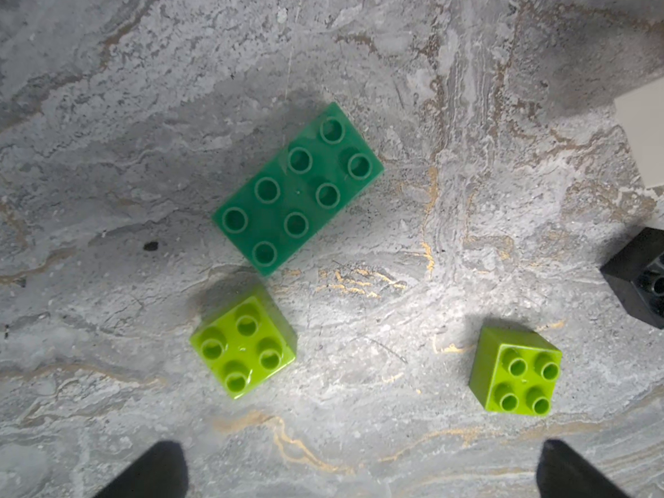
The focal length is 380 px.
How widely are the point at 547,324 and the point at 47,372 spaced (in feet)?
0.745

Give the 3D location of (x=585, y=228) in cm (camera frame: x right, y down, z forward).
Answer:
(12.1, -0.9, 17.2)

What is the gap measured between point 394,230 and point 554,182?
7.7cm

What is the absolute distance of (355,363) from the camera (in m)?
0.179

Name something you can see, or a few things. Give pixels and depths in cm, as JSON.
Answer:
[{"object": "desk", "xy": [356, 291], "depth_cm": 17.3}, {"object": "grey marble-pattern tabletop", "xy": [4, 105], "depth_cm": 15.4}]

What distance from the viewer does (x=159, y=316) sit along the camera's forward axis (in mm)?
170

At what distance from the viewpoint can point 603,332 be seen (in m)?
0.183

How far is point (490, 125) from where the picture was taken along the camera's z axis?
16.2 cm

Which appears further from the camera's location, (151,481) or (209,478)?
(209,478)

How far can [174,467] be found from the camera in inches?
3.81

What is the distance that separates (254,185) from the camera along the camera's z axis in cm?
14.2

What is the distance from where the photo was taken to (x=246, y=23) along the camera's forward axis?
0.499ft

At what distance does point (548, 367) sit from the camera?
0.533ft

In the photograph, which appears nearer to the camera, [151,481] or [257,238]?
[151,481]

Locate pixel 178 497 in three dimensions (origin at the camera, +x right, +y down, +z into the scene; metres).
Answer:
(-0.038, 0.058, 0.098)

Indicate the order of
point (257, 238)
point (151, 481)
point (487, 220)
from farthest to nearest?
point (487, 220) → point (257, 238) → point (151, 481)

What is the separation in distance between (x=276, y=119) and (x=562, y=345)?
16.9 centimetres

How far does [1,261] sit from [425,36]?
0.190 meters
